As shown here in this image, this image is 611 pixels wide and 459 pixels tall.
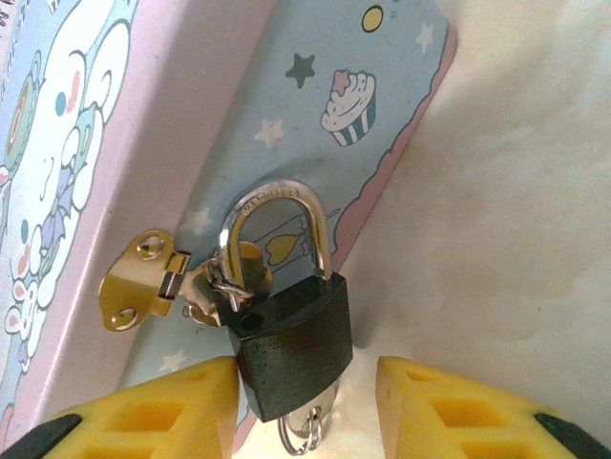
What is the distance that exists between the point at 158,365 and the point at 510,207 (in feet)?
0.306

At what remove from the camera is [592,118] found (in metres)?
0.080

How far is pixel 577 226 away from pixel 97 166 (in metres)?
0.098

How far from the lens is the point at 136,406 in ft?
0.228

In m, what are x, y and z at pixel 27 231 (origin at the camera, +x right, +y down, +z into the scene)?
(-0.072, 0.000, 0.096)

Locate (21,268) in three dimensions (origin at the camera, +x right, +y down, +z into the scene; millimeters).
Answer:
(-74, 9, 96)

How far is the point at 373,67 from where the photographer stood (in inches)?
3.39

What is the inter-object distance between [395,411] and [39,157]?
10.4 cm

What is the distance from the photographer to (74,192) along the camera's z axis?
75 millimetres

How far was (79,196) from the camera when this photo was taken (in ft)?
0.241

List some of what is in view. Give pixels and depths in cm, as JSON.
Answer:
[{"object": "blue tin", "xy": [315, 97], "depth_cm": 8.0}, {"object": "gold hasp", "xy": [144, 282], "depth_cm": 7.7}, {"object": "black padlock", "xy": [290, 349], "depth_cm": 8.5}, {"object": "key", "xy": [304, 432], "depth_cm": 11.0}]

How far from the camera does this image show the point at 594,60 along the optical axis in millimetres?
81

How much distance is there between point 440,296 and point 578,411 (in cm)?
3.6

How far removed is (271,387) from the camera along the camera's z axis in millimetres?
87

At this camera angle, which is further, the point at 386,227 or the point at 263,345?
the point at 386,227

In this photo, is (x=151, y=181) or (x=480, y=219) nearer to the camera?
(x=151, y=181)

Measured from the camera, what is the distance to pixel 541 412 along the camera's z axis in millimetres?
65

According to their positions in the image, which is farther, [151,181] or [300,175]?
[300,175]
